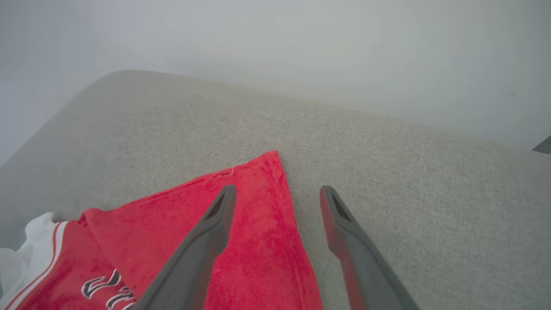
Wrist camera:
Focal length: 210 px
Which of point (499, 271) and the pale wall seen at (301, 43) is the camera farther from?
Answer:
the pale wall seen at (301, 43)
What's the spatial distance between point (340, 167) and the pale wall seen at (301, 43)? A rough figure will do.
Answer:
0.29 metres
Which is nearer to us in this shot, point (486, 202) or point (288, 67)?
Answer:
point (486, 202)
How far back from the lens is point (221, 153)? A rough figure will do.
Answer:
0.28 metres
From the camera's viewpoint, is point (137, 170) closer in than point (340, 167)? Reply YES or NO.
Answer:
NO
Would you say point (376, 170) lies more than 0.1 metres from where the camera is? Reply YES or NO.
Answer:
YES
